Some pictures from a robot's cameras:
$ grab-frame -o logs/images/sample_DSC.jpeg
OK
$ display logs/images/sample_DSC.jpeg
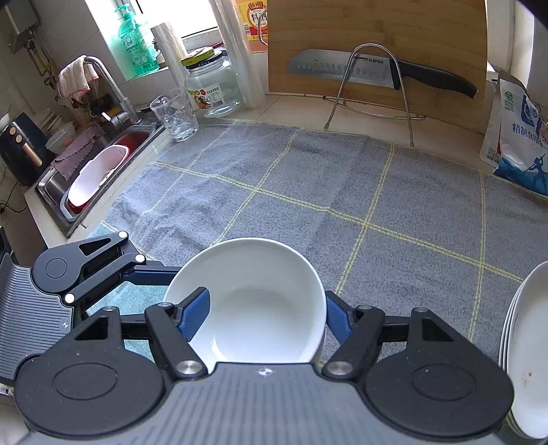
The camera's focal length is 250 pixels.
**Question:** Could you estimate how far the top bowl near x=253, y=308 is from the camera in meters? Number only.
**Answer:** 0.153

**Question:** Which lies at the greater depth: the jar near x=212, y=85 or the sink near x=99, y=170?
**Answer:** sink

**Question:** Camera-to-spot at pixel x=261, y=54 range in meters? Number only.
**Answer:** 0.428

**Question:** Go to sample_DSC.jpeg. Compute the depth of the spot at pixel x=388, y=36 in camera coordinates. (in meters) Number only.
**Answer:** 0.245

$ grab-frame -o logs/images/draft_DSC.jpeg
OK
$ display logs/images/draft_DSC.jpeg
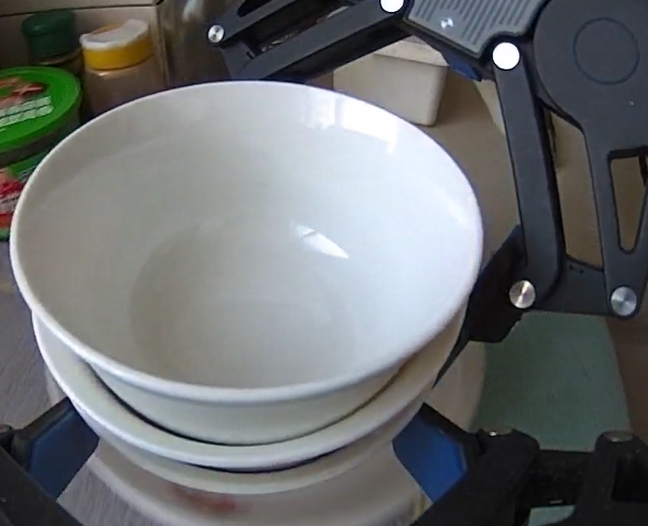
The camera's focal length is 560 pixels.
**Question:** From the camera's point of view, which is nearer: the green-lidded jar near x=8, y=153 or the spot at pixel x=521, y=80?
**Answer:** spot at pixel x=521, y=80

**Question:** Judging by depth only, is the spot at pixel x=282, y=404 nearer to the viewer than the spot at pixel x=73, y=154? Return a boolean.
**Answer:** True

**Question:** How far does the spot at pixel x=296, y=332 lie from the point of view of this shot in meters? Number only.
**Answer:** 0.145

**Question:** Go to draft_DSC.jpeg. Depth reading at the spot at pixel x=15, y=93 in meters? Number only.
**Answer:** 0.307

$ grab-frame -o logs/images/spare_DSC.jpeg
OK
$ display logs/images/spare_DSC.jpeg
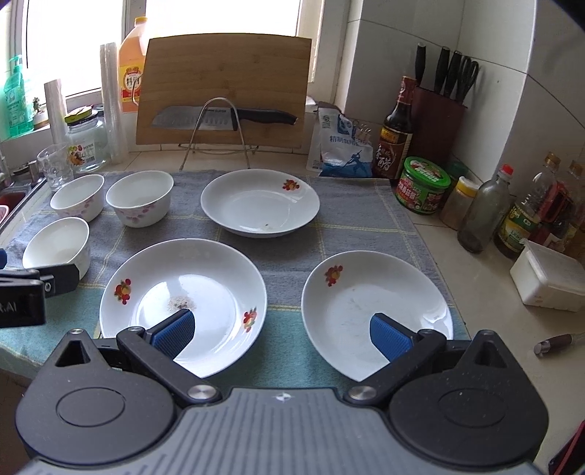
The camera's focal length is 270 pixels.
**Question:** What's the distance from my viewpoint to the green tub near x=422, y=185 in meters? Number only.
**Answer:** 0.448

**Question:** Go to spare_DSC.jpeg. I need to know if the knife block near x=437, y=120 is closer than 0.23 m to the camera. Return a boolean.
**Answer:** False

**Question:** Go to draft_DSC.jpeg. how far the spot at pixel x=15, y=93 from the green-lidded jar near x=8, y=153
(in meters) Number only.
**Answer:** 0.060

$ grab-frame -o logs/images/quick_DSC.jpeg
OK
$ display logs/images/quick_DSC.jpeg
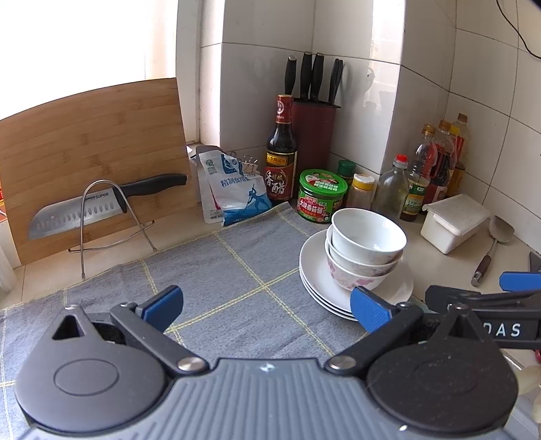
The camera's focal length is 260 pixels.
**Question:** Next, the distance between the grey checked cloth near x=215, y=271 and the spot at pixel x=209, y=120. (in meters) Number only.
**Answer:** 0.345

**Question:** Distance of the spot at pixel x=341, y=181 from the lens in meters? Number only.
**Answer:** 0.539

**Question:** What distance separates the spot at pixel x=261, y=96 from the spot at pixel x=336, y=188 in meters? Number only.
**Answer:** 0.268

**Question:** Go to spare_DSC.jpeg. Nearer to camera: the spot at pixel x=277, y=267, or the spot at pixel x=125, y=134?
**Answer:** spot at pixel x=277, y=267

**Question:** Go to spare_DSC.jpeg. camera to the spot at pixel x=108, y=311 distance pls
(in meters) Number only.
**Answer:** 0.240

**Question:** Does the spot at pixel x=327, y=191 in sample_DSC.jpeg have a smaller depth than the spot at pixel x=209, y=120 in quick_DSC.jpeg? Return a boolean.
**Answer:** True

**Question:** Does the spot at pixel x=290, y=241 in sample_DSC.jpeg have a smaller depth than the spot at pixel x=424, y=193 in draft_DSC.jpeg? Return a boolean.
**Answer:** False

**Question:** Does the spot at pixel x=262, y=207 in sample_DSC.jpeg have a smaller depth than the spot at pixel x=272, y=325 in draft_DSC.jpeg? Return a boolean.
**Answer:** False

